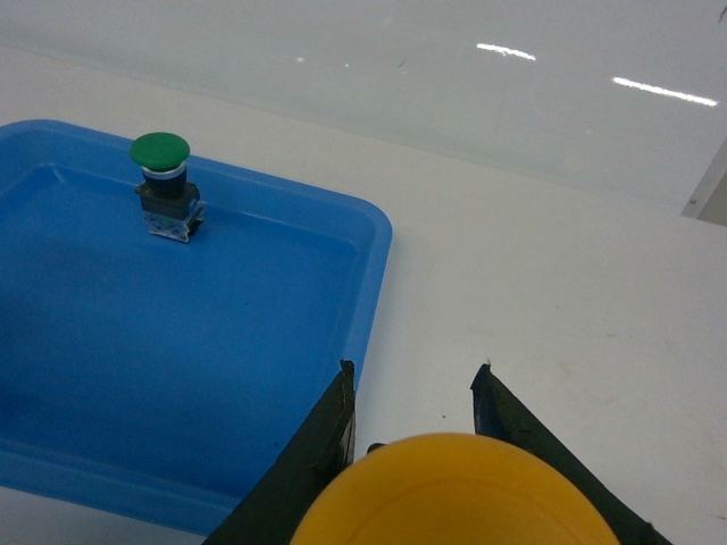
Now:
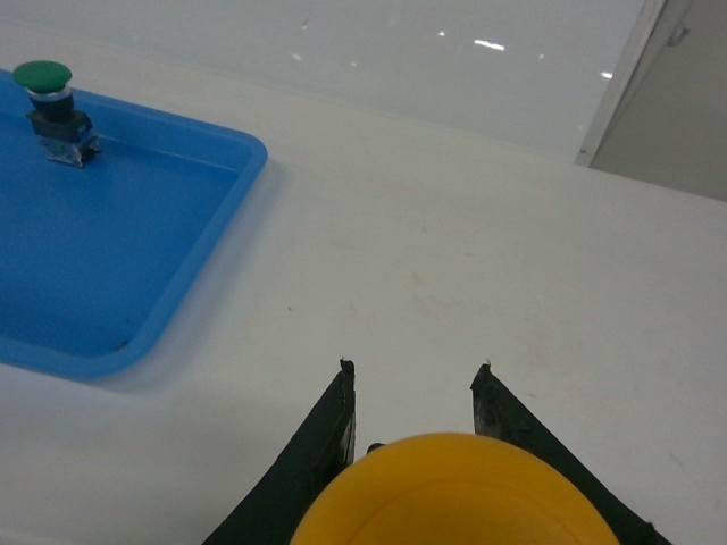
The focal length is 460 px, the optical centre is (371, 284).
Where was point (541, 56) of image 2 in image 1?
[659, 101]
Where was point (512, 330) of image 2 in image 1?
[680, 433]
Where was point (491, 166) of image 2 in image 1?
[603, 221]
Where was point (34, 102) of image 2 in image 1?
[148, 179]
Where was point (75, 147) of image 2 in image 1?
[184, 222]
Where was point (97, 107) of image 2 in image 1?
[200, 172]
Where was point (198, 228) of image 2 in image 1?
[325, 316]
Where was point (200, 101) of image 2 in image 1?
[292, 152]
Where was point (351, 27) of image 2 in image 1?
[452, 70]
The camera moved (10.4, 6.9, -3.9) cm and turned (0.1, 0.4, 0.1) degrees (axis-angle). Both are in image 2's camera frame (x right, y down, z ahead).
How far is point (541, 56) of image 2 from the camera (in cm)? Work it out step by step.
In image 1: (659, 101)
Lens distortion: small
Without the rotation = (659, 101) rotated by (-0.1, -0.4, -0.1) degrees = (654, 102)
Shift in x = 654 − 541 = 113 px
Pixels from centre = 654 − 371 = 283 px
Depth = (focal length × move right − pixels from centre × move ahead) / shift = (460 × 10.4 − 283 × (-3.9)) / 113 = (4784 − (-1103.7)) / 113 = 5887.7 / 113 = 52.1 cm
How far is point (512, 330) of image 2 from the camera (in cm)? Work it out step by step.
In image 1: (680, 433)
Lens distortion: small
Without the rotation = (680, 433) rotated by (-0.1, -0.4, -0.1) degrees = (676, 433)
Shift in x = 676 − 512 = 164 px
Pixels from centre = 676 − 371 = 305 px
Depth = (focal length × move right − pixels from centre × move ahead) / shift = (460 × 10.4 − 305 × (-3.9)) / 164 = (4784 − (-1189.5)) / 164 = 5973.5 / 164 = 36.4 cm
